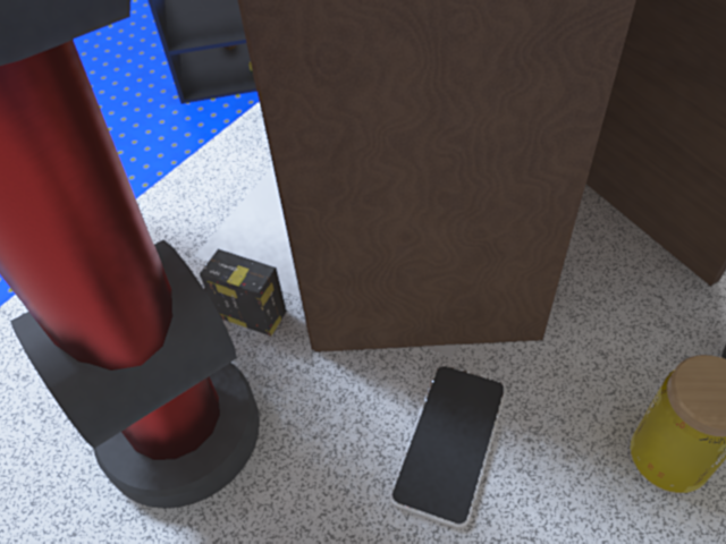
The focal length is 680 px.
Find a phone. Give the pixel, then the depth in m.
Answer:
(449,447), 0.607 m

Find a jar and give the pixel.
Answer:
[694,423]

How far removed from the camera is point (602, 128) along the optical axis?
744 millimetres

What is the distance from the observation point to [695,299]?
2.302ft

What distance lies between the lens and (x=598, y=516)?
569mm

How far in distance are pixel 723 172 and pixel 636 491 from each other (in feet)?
0.99

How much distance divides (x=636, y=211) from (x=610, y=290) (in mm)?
106

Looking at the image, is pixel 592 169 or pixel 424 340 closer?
pixel 424 340

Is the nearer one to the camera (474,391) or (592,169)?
(474,391)

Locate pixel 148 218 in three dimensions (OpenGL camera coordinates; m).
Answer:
(-0.254, 0.064, -0.819)

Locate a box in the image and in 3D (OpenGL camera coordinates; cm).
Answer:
(244, 291), at (-11.2, -1.9, -65.4)

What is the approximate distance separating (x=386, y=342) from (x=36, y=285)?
369mm

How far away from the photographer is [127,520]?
592 mm

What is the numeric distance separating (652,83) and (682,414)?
0.33 m

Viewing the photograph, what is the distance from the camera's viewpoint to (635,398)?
0.64 metres

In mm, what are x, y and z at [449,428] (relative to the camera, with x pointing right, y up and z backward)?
(79, -142, -618)

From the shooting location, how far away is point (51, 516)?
0.60 meters

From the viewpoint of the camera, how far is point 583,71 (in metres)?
0.44

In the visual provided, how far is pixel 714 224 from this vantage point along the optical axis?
0.67 meters
